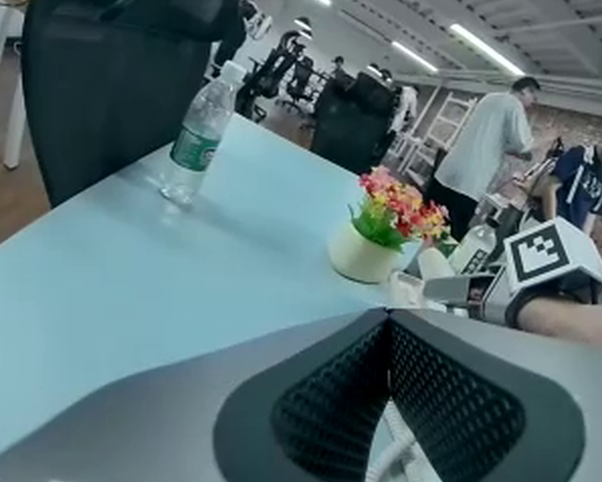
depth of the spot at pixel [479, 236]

Approximately 0.573 meters.

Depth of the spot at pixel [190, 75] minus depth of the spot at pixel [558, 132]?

Close to -2.177 meters.

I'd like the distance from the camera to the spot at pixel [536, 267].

Maybe 0.231 meters.

